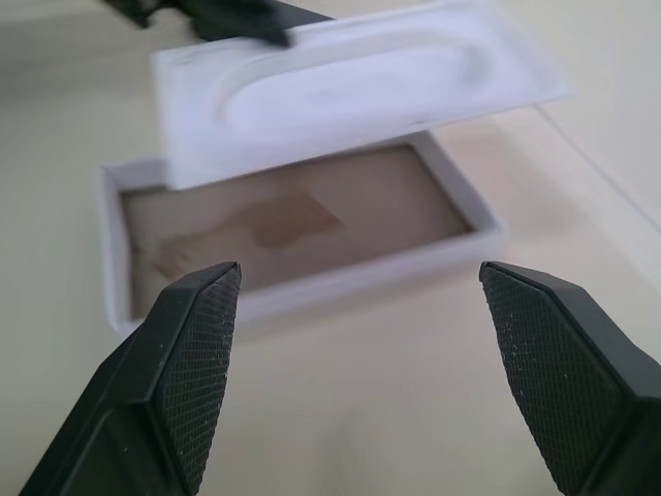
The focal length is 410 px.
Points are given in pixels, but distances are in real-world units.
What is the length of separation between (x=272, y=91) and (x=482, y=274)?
0.461ft

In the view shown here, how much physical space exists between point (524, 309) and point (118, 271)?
0.579ft

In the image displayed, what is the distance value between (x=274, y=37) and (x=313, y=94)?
0.036m

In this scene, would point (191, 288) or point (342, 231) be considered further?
point (342, 231)

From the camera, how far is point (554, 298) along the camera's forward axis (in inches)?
2.90

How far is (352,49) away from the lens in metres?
0.207

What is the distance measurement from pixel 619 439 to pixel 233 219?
18.6 cm

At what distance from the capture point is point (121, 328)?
0.168m

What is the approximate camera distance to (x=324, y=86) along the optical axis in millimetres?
197

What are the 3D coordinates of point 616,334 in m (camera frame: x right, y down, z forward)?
(0.046, 0.014, 0.064)

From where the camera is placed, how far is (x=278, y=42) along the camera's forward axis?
0.656ft

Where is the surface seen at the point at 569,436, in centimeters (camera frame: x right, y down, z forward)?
(4.0, 3.1, 6.5)

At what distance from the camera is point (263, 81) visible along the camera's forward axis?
0.200m

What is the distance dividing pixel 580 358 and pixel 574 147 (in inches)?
10.59

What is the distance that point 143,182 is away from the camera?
227 mm

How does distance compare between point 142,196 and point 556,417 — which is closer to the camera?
point 556,417

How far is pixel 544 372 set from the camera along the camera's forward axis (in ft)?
0.237

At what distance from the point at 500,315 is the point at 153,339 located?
7.2cm

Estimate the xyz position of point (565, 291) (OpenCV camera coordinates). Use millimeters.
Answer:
(44, 8, 74)

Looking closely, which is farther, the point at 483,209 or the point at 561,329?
the point at 483,209

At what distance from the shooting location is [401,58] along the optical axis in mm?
208
